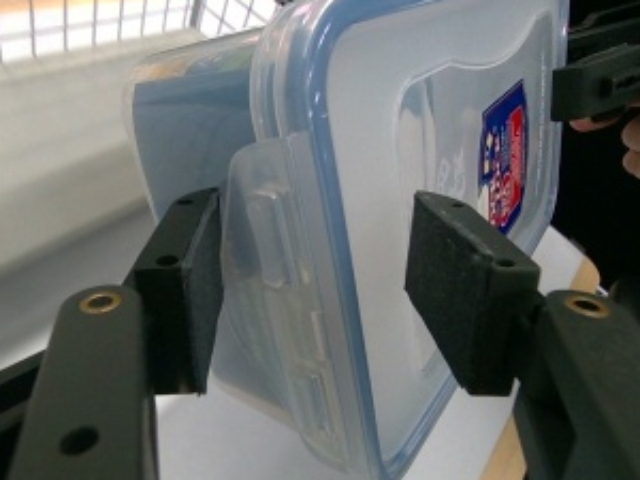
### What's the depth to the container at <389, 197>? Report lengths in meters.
0.133

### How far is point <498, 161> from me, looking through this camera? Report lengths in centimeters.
20.5

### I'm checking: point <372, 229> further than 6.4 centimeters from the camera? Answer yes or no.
yes

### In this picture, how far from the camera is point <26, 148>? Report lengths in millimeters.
277

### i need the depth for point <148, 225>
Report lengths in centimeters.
29.8

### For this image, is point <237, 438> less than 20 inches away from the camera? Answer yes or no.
yes

